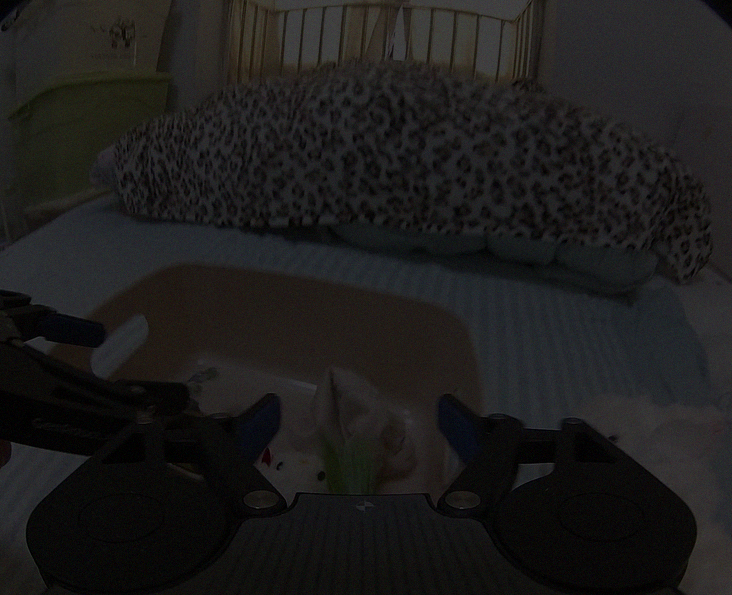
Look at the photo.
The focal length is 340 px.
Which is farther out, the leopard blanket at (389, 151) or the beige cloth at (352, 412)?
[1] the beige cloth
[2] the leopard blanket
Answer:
[2]
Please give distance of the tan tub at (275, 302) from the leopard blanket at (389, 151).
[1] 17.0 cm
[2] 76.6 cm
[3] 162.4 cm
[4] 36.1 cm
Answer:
[4]
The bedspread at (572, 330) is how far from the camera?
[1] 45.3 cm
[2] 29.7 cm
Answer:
[1]
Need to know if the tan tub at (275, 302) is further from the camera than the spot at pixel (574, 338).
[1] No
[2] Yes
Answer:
[1]
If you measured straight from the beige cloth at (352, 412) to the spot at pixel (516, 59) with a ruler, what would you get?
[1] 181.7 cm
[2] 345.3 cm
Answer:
[1]
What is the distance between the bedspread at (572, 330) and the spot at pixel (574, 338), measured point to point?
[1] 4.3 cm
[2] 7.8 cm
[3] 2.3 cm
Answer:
[3]
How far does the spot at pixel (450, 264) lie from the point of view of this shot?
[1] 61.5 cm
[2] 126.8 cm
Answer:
[1]
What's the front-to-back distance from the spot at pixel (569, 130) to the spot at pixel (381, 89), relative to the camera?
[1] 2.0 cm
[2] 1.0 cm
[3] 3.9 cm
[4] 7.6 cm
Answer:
[4]
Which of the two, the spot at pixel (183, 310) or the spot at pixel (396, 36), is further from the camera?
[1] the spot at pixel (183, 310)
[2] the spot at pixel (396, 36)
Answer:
[2]
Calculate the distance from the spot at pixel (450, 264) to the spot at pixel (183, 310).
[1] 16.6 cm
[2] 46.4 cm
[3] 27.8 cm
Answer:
[2]
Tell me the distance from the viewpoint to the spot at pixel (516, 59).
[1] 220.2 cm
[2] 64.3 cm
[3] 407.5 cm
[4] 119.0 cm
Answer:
[4]
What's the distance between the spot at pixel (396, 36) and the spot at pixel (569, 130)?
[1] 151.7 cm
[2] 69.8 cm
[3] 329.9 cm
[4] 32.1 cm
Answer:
[1]
